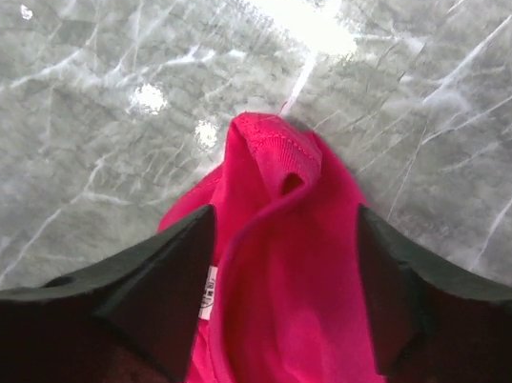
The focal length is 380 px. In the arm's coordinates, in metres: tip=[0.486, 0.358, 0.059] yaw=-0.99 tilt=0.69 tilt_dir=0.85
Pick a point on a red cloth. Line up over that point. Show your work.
Red cloth: at (284, 334)
Spot straight below the gripper: (285, 211)
Offset right in the picture ≈ 0.000 m
Offset up in the picture ≈ -0.056 m
Picture right, in the arm's axes = (cos(yaw), sin(yaw)) = (cos(-0.99), sin(-0.99)) = (0.549, -0.836)
Picture up, in the arm's axes = (-sin(yaw), cos(yaw)) = (0.836, 0.549)
Move = offset right × picture right + offset up × picture up = 0.000 × (0.549, -0.836) + (-0.056) × (0.836, 0.549) = (-0.047, -0.031) m
New position = tip + move = (0.486, 0.358) + (-0.047, -0.031) = (0.439, 0.327) m
Distance to move = √((-0.047)² + (-0.031)²) = 0.056 m
Already lined up (within 0.02 m)? 0.056 ≥ 0.02, so no
